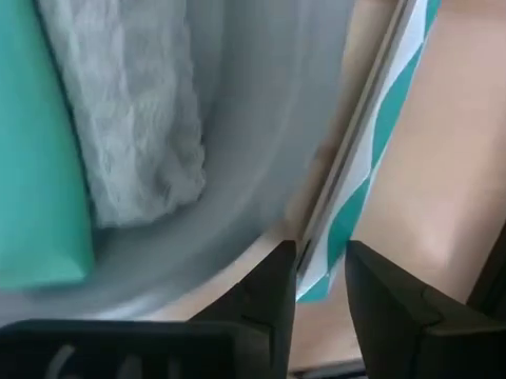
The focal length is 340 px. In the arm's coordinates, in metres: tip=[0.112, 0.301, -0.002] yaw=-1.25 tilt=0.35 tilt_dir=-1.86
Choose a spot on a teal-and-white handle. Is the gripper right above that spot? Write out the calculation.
Teal-and-white handle: at (354, 200)
Going straight down, the gripper lands at: (317, 246)
Gap right in the picture: about 0.012 m
Gap up in the picture: about 0.015 m
Picture right, in the arm's axes = (cos(yaw), sin(yaw)) = (cos(-1.25), sin(-1.25)) = (0.315, -0.949)
Picture up, in the arm's axes = (-sin(yaw), cos(yaw)) = (0.949, 0.315)
Move = gap right * picture right + gap up * picture up = 0.012 * (0.315, -0.949) + 0.015 * (0.949, 0.315) = (0.018, -0.007) m
New position = tip + move = (0.112, 0.301) + (0.018, -0.007) = (0.130, 0.294) m
Distance to move = sqrt(0.018^2 + (-0.007)^2) = 0.019 m
Lined up (within 0.02 m)? 0.019 < 0.02, so yes
